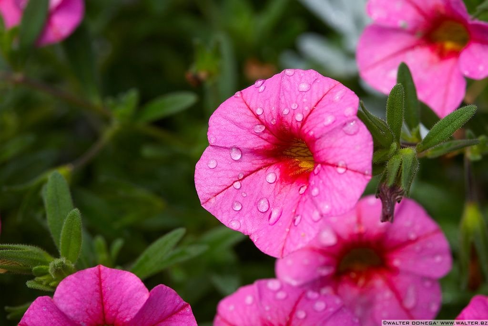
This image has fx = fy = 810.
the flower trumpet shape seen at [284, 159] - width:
1.1 in
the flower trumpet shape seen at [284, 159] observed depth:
5.1 in
